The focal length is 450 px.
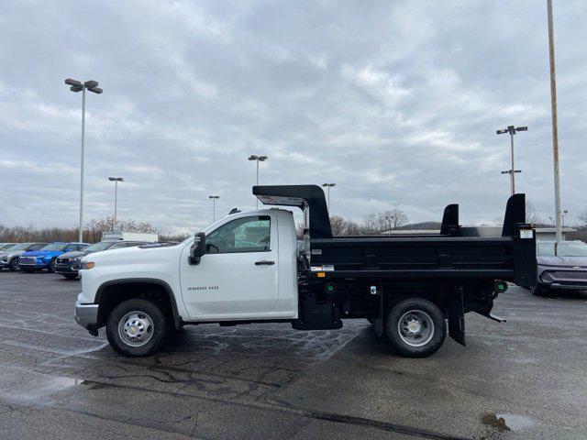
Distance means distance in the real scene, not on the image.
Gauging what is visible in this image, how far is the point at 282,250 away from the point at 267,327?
282 cm

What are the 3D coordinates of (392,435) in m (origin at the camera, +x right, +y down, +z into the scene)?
(0.88, 1.93, 3.97)

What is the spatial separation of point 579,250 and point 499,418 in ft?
39.3

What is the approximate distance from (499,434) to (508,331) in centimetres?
497

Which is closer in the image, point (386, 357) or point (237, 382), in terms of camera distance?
point (237, 382)

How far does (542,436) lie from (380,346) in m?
3.37

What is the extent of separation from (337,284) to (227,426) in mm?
2905

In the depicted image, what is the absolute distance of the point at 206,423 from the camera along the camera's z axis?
423 cm

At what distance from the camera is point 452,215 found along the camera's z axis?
28.3 ft

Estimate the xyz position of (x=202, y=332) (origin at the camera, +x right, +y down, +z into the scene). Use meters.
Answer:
(-1.72, 2.12, 8.39)

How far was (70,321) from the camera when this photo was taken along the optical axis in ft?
31.1

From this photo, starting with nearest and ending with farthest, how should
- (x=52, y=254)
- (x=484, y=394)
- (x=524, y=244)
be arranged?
(x=484, y=394) → (x=524, y=244) → (x=52, y=254)

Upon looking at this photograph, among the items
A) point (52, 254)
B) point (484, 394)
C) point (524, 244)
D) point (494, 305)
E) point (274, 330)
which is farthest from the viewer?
point (52, 254)

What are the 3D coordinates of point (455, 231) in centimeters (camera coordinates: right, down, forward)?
(309, 22, 852)

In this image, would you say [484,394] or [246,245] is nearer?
[484,394]

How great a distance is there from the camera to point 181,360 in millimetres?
6410

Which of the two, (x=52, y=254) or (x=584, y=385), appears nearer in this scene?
(x=584, y=385)

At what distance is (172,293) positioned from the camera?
635cm

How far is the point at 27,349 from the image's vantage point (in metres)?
7.03

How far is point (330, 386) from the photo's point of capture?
17.4ft

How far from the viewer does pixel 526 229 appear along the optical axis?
6223 mm

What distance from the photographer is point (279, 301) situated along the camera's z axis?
6.44 metres

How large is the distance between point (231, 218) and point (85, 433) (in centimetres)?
340
